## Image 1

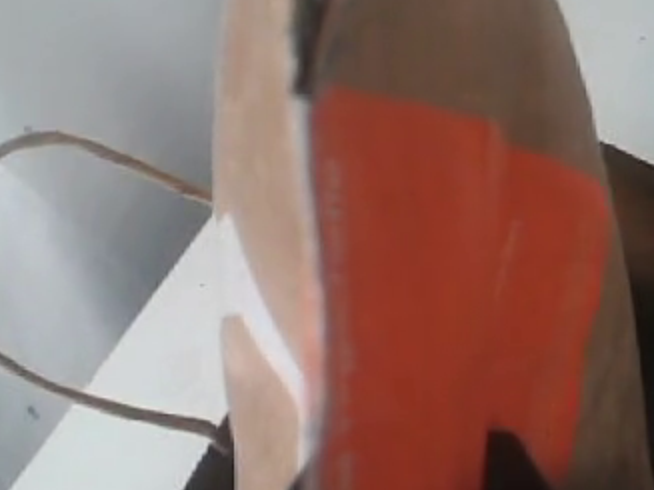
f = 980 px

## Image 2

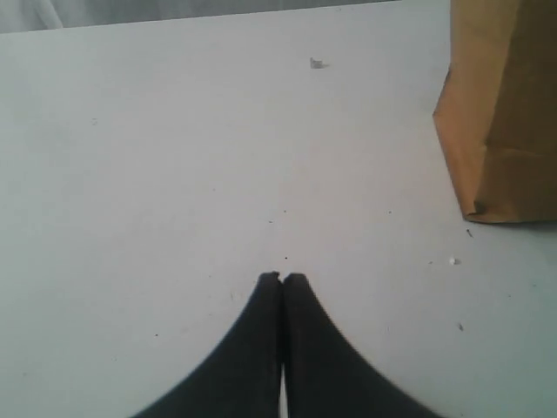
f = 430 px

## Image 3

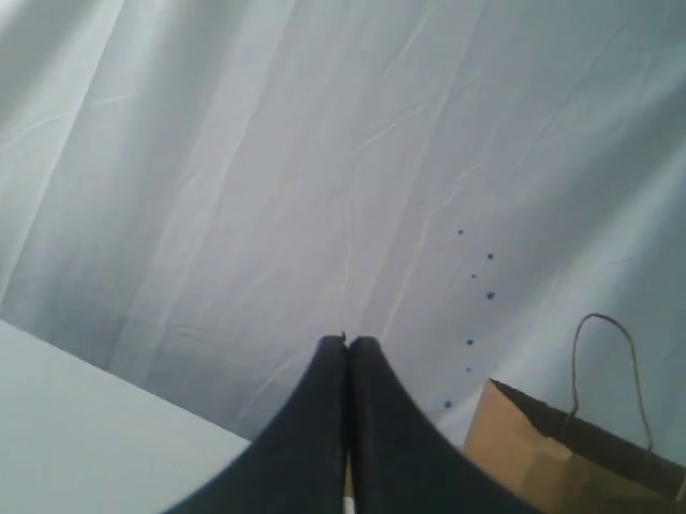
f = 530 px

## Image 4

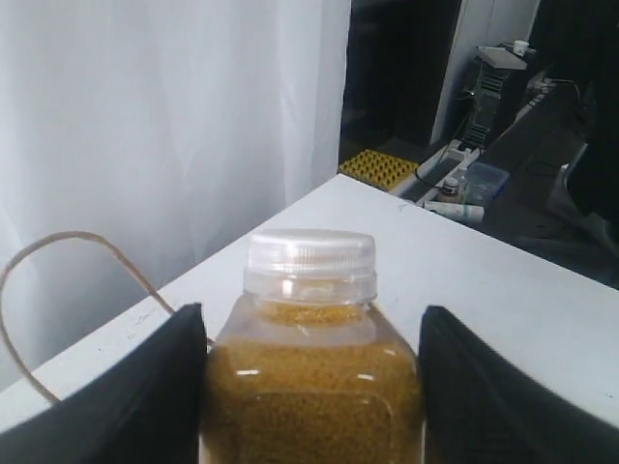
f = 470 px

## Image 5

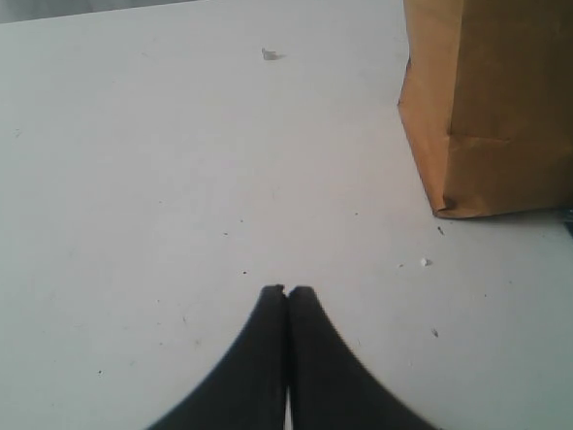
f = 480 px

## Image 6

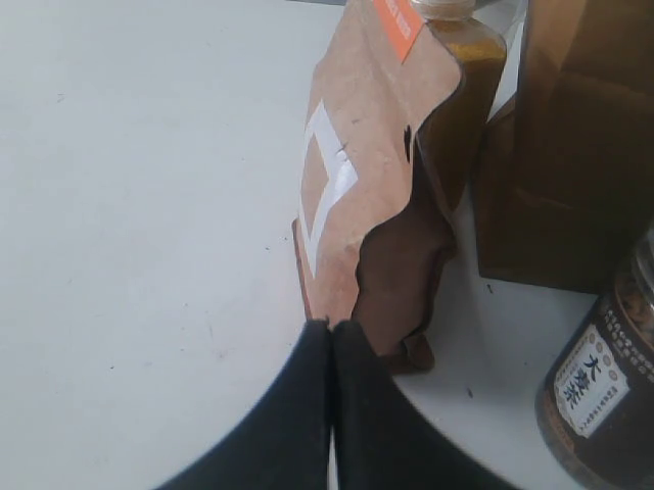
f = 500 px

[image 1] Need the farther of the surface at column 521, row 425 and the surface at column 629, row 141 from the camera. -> The surface at column 629, row 141.
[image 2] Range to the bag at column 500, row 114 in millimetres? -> 252 mm.
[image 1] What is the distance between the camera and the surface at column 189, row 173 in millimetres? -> 778 mm.
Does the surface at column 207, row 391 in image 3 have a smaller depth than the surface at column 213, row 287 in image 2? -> No.
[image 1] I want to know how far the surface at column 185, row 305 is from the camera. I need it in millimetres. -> 662 mm.
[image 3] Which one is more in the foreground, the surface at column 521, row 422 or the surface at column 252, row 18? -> The surface at column 521, row 422.
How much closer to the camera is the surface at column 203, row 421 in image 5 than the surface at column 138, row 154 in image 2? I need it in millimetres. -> 358 mm.
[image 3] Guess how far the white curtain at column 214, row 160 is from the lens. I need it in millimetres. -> 802 mm.
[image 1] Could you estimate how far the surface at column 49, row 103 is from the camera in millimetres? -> 661 mm.
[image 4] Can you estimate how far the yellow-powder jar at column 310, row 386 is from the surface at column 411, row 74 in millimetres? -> 2664 mm.
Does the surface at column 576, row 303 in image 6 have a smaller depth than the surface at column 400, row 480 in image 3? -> No.
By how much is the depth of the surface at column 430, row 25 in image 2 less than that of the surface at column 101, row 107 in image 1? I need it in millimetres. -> 114 mm.
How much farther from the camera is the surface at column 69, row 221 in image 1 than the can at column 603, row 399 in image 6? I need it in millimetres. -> 501 mm.
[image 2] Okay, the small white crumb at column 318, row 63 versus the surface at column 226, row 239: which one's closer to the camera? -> The surface at column 226, row 239.
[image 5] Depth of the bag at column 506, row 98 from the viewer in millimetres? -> 252 mm.
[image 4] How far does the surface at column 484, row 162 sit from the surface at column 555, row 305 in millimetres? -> 1934 mm.
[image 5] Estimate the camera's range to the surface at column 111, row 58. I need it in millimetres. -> 560 mm.
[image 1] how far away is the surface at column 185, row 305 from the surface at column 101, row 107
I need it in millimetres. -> 152 mm.
